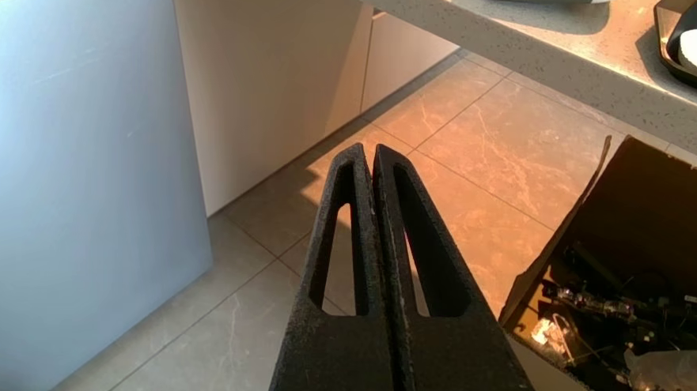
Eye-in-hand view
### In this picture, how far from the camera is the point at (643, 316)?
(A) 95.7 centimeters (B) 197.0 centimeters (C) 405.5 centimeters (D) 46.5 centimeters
(A)

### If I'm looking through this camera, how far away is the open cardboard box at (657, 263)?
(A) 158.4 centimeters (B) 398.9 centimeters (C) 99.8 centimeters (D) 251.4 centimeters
(C)

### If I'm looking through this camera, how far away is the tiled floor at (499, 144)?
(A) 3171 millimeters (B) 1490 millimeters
(B)

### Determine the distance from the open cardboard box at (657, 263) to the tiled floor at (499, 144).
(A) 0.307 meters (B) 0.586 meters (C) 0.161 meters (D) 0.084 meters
(B)

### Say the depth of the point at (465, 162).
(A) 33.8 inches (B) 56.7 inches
(B)

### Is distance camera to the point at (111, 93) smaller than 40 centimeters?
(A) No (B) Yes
(A)

